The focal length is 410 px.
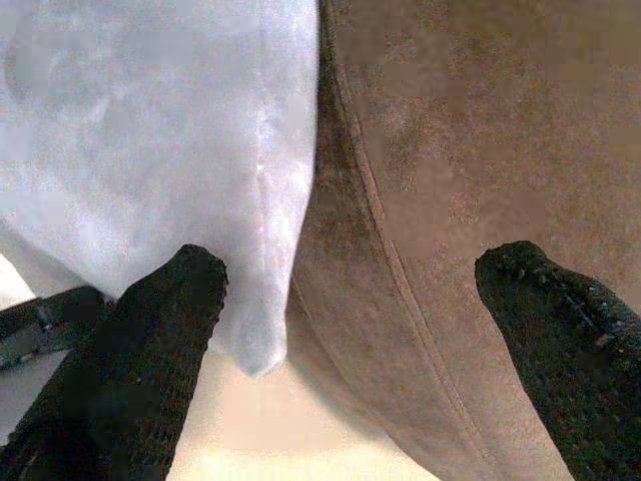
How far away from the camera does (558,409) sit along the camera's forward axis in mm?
75

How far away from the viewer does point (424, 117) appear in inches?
7.37

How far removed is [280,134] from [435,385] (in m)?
0.180

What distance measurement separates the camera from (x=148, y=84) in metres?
0.133

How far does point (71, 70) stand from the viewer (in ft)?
0.466

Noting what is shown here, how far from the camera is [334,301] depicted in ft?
0.926

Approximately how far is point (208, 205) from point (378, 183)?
3.92 inches

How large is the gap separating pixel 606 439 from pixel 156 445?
0.236 ft

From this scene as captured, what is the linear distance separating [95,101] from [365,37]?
0.388 ft

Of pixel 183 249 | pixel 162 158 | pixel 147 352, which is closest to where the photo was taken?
pixel 147 352

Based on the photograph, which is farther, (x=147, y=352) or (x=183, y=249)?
(x=183, y=249)

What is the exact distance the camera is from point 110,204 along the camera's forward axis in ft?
0.443

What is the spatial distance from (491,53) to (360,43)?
0.061 meters

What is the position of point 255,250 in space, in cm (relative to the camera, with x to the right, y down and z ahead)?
(-1.7, 0.3, 12.1)

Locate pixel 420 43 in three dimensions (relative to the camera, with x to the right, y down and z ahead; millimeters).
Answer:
(48, -89, 184)

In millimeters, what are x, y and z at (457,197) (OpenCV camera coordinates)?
(68, -20, 193)

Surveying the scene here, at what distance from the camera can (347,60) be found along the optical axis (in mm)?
190

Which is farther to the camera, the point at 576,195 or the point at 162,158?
the point at 576,195

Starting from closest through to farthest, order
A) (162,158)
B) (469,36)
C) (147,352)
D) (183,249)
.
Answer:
(147,352), (183,249), (162,158), (469,36)

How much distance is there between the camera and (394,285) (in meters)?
0.220

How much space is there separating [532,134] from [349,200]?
3.65 inches

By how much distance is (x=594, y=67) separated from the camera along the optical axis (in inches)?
7.94

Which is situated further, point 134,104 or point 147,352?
point 134,104
